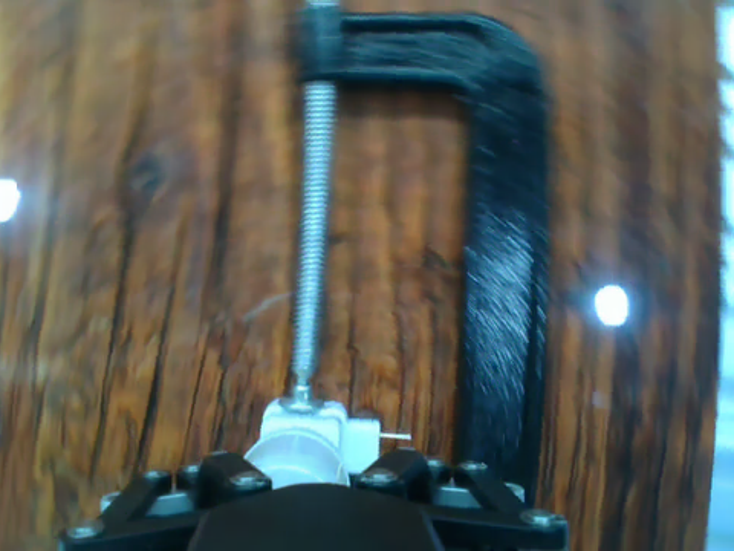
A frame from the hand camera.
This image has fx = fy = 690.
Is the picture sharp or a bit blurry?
A bit blurry

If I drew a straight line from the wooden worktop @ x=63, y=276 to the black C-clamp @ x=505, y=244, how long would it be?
24.6 cm

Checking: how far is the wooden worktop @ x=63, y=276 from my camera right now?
38.3 cm

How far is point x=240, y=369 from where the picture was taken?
38.4 cm

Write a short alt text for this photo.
A dark clamp with a silver screw lies on a brown wood-grain surface, with a gripper at the bottom edge.

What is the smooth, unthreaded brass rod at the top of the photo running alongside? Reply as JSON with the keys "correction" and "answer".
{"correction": "The rod is silver and threaded, not smooth brass.", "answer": "It runs alongside the wood-grain surface, inside a dark frame."}

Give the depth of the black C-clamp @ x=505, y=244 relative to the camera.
37.2 cm

